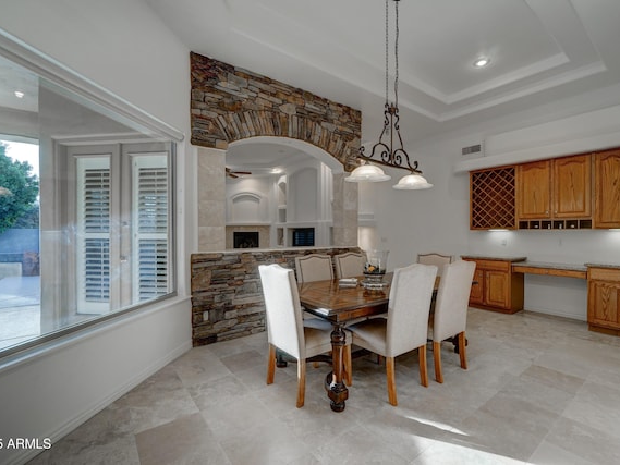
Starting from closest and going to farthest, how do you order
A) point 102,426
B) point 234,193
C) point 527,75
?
point 102,426, point 527,75, point 234,193

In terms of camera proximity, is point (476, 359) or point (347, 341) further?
point (476, 359)

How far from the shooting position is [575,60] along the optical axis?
3270mm

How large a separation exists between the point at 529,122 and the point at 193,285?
17.2 ft

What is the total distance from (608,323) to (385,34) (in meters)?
4.23

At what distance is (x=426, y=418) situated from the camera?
6.46ft

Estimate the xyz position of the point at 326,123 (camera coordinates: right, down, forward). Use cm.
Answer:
(24, -156, 423)

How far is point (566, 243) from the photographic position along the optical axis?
4106 mm

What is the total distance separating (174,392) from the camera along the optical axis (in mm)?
2369

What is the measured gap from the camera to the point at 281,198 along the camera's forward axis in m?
9.24

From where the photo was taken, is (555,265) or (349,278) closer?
(349,278)

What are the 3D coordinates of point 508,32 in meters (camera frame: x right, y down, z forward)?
(2.05, -2.07, 2.98)

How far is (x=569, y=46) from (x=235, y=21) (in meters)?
3.41

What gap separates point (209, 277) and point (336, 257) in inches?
58.8

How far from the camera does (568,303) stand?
13.5ft

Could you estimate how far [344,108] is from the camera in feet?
14.6

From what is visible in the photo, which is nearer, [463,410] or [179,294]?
[463,410]

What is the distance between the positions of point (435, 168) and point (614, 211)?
8.96ft

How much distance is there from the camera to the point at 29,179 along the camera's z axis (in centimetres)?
198

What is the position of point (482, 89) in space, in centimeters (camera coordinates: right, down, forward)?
(245, -203, 412)

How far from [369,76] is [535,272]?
356 centimetres

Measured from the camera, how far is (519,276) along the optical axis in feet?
14.8

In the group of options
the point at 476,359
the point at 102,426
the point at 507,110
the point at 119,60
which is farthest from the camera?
the point at 507,110
